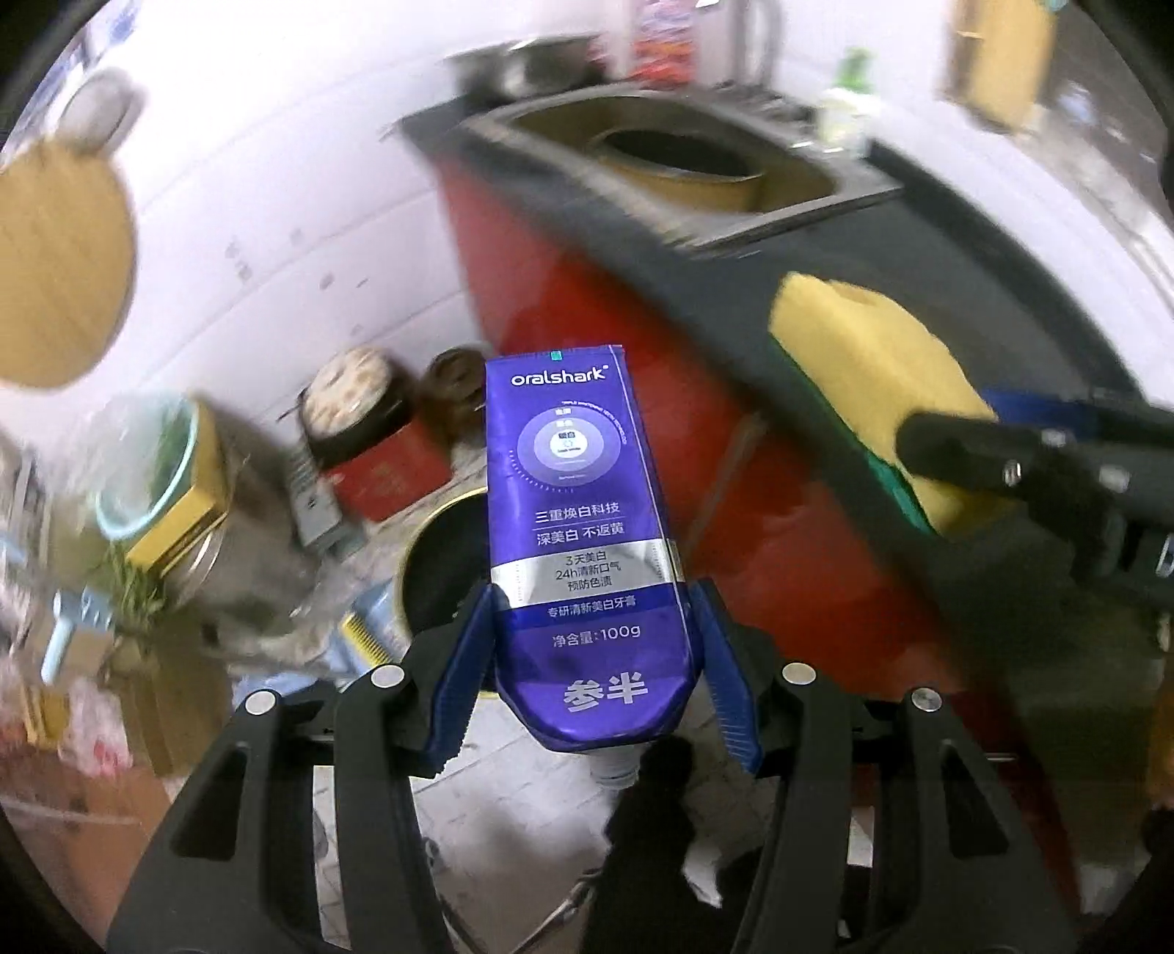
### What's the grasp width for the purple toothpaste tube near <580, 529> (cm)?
Best guess: 5.1 cm.

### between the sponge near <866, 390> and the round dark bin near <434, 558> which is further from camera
The farther one is the round dark bin.

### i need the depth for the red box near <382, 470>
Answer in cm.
It's roughly 91.4 cm from the lens.

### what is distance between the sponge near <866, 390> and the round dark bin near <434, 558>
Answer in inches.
Somewhere around 20.9 in.

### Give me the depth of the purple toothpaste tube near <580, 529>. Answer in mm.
126 mm from the camera.

